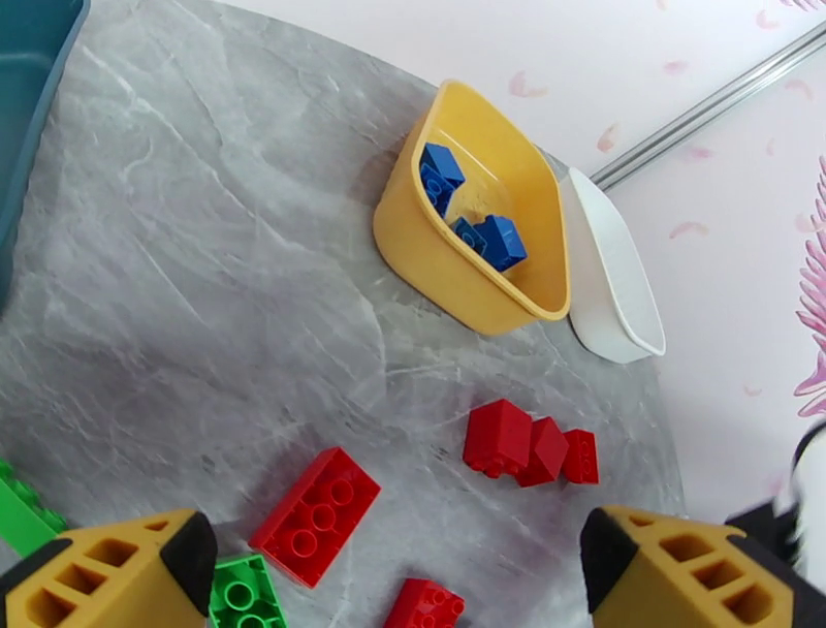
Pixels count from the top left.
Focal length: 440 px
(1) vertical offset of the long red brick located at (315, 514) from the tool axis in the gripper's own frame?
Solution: 7.9 cm down
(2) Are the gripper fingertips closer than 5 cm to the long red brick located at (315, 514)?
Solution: No
